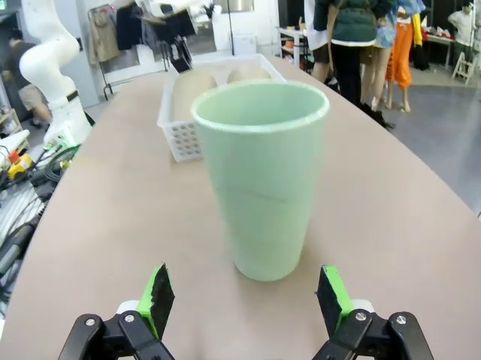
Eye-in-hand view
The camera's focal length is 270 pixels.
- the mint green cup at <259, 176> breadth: 0.071 m.
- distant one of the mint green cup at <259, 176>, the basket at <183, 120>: The basket.
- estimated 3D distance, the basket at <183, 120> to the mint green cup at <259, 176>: 0.260 m.
